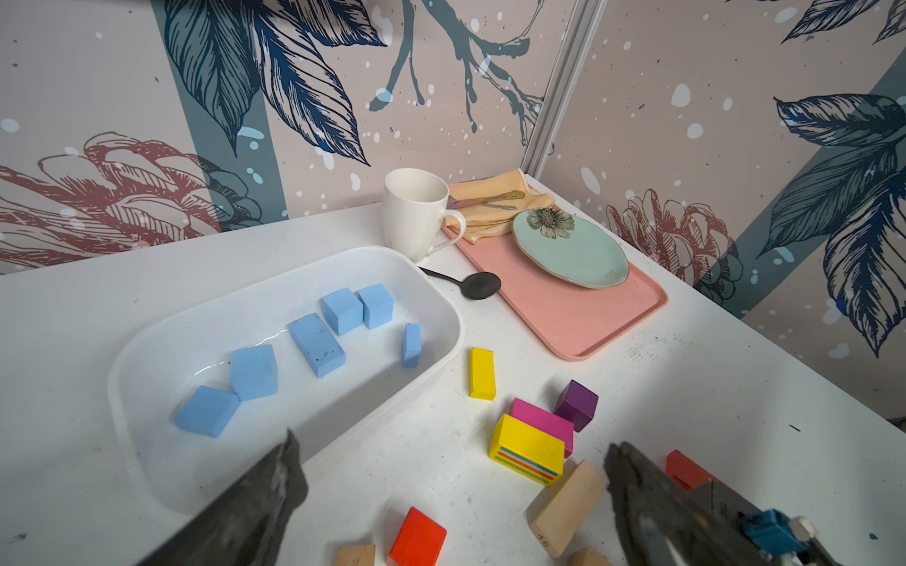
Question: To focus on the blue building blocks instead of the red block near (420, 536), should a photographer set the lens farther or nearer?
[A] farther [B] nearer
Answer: A

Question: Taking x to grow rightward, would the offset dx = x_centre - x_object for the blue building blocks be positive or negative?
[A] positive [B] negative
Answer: A

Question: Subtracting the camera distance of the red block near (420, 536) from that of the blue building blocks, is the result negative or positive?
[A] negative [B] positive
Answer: B

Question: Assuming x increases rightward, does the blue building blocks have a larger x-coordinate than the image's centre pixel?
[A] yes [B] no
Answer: B

